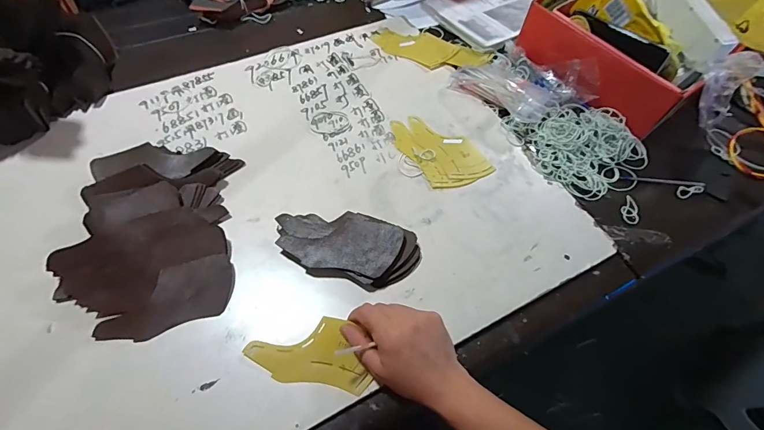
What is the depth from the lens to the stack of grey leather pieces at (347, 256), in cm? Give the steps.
Opposite edges: (275, 219), (421, 259)
Physical size parallel to the image plane: about 18.7 cm
Size in the image = sqrt((421 - 275)^2 + (259 - 219)^2) = 151 px
Focal length: about 380 px
Depth = focal length * physical size / size in the image = 380 * 18.7 / 151 = 47.1 cm
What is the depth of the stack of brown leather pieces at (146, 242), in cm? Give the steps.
Opposite edges: (146, 142), (144, 341)
Physical size parallel to the image plane: about 24.4 cm
Size in the image = sqrt((146 - 144)^2 + (341 - 142)^2) = 199 px
Depth = focal length * physical size / size in the image = 380 * 24.4 / 199 = 46.6 cm
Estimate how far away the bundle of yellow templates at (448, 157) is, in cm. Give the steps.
Opposite edges: (409, 117), (469, 184)
Physical size parallel to the image plane: about 13.6 cm
Size in the image = sqrt((469 - 409)^2 + (184 - 117)^2) = 90 px
Depth = focal length * physical size / size in the image = 380 * 13.6 / 90 = 57.4 cm
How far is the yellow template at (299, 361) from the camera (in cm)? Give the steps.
Opposite edges: (243, 353), (372, 377)
Physical size parallel to the image plane: about 14.3 cm
Size in the image = sqrt((372 - 243)^2 + (377 - 353)^2) = 131 px
Depth = focal length * physical size / size in the image = 380 * 14.3 / 131 = 41.5 cm
